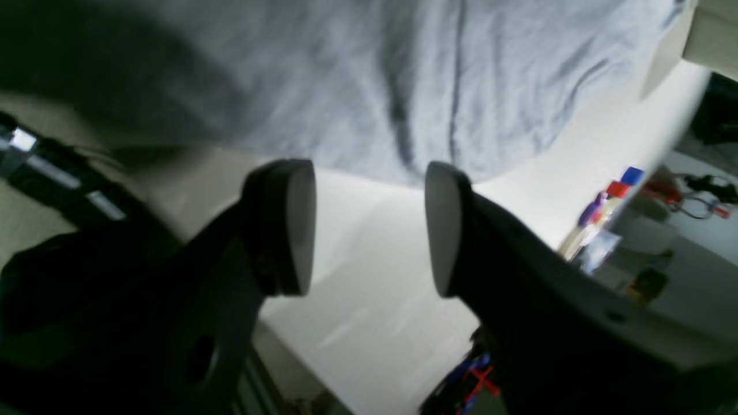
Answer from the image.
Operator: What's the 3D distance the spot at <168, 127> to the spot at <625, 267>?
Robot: Approximately 476.8 cm.
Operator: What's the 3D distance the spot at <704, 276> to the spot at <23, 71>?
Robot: Approximately 480.2 cm.
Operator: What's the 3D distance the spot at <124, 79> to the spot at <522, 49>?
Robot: Approximately 20.2 cm.
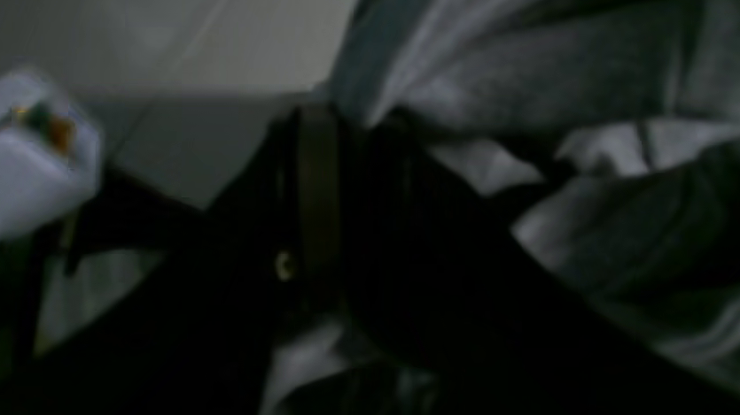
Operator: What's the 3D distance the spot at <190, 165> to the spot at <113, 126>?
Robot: Approximately 5.5 cm.
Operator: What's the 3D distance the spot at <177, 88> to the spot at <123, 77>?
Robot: Approximately 3.6 cm.
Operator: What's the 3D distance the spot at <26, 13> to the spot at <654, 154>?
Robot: Approximately 35.1 cm.
